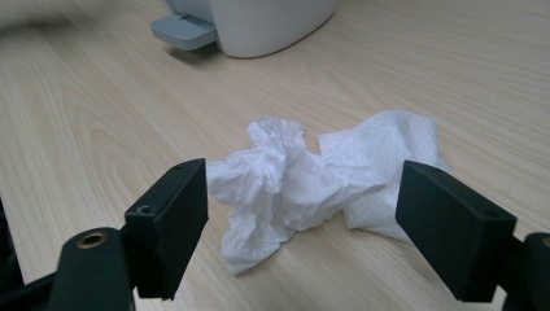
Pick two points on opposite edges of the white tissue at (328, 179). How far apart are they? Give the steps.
Physical span ≈ 12.6 cm
Opposite edges: (219, 201), (439, 158)
Apparent span = sqrt((439 - 219)^2 + (201 - 158)^2) = 224 px
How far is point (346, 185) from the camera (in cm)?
12.9
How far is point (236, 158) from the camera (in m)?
0.136
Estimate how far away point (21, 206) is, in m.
0.180
